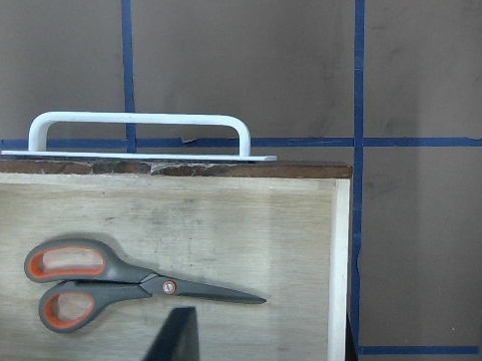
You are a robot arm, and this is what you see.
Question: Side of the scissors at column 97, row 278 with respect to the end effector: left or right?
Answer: left

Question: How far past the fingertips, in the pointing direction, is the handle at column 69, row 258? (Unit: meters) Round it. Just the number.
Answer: 0.22

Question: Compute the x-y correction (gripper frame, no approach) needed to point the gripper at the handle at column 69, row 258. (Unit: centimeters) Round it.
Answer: 20 to the left; 6 down

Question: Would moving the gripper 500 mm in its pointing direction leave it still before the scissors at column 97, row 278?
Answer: no

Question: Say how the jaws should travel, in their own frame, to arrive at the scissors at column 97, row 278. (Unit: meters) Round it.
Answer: 0.18 to the left; 0.07 down; 0.21 forward

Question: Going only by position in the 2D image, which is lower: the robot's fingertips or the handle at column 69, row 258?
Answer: the robot's fingertips

